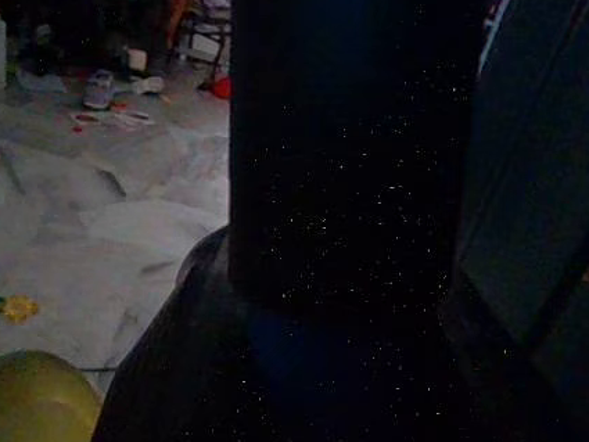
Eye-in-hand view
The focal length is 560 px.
Q1. does the camera sit more than 0.04 meters from the spot at pixel (x=365, y=269)
Reply YES or NO.
A1. YES

Q2. From this vantage point, how far off is the spot at pixel (x=275, y=268), in metres?
A2. 0.060 meters

Q3. does the spot at pixel (x=229, y=360) sit further than 0.03 meters away from the lens
Reply YES or NO.
A3. YES

Q4. Estimate the distance from the camera to the spot at pixel (x=234, y=344). Give it in metres.
A4. 0.060 meters

Q5. What's the as-the-crow-flies distance from the spot at pixel (x=275, y=268) to the spot at pixel (x=229, y=360), in metres?
A5. 0.011 meters

Q6. Please give distance of the spot at pixel (x=365, y=269) from the spot at pixel (x=234, y=344). Give it in metres.
A6. 0.016 meters

